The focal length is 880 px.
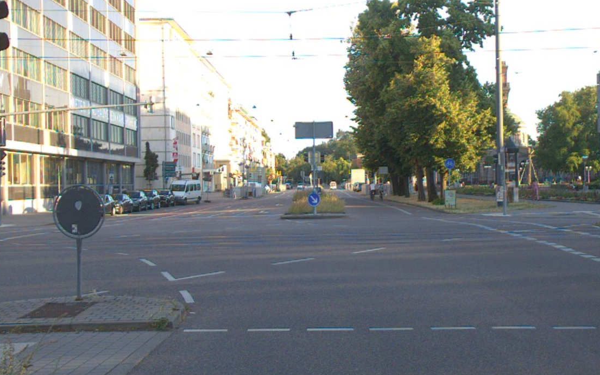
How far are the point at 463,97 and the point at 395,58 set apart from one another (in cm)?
1001

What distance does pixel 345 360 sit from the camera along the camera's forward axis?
8.01m

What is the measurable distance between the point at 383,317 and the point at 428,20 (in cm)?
5864

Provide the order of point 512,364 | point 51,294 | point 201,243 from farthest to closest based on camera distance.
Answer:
point 201,243, point 51,294, point 512,364

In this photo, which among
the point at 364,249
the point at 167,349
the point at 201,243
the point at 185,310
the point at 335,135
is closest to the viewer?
the point at 167,349

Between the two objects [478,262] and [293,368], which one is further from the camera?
[478,262]

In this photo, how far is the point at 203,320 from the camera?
34.7ft

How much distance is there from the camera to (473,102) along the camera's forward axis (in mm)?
60194

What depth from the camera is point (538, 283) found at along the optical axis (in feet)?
46.0

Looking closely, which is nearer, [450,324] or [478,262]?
[450,324]

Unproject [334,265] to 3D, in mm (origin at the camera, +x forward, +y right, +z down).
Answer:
(16946, 660, 1432)

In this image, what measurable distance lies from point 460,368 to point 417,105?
53148mm

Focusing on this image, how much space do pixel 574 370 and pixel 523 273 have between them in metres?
7.97

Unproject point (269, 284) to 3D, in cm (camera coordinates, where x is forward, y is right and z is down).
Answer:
(1410, -49, 148)

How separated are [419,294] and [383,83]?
60979 mm

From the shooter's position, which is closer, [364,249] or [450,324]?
[450,324]

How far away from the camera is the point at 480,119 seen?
60592 mm

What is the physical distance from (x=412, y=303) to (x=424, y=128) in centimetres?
5045

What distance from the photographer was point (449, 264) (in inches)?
669

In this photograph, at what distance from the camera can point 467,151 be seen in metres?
57.4

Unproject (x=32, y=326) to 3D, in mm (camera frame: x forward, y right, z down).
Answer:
(9847, -2958, 1468)

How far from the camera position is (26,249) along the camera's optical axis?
23728mm

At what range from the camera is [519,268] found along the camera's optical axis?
1603cm
